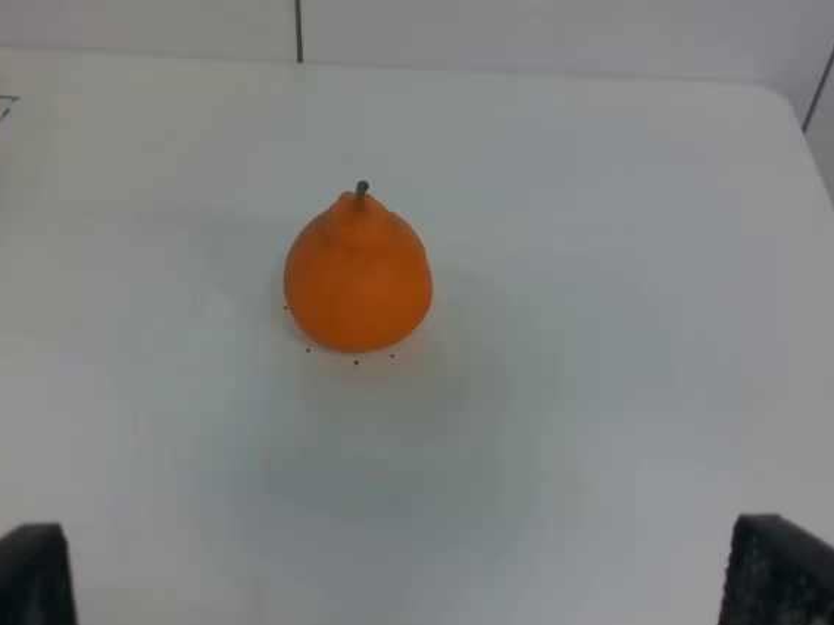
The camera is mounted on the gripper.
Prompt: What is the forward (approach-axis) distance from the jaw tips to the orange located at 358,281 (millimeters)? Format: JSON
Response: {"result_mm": 323}

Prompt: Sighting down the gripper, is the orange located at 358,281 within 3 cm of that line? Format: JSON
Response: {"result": false}

